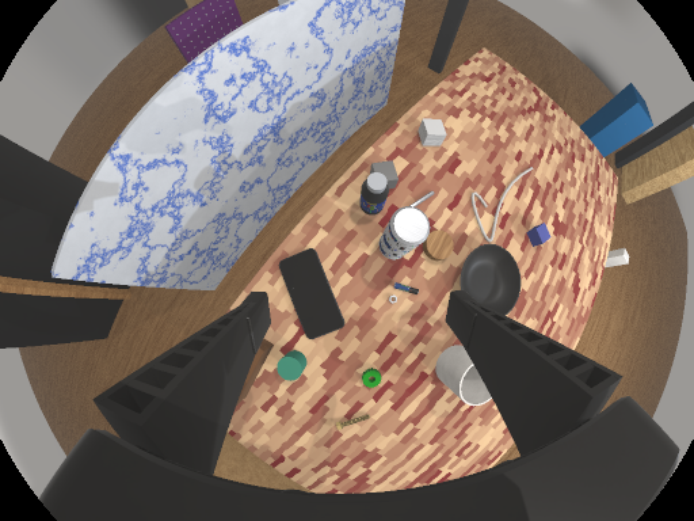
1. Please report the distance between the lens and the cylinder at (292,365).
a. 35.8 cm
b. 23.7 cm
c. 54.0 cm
a. 35.8 cm
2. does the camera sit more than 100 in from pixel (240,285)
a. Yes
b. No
b. No
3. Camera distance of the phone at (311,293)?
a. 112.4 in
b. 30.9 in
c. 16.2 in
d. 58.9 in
c. 16.2 in
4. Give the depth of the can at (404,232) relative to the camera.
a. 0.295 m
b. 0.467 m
a. 0.295 m
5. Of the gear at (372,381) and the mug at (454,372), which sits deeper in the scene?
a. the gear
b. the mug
a. the gear
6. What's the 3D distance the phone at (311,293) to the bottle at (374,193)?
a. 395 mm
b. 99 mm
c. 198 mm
c. 198 mm
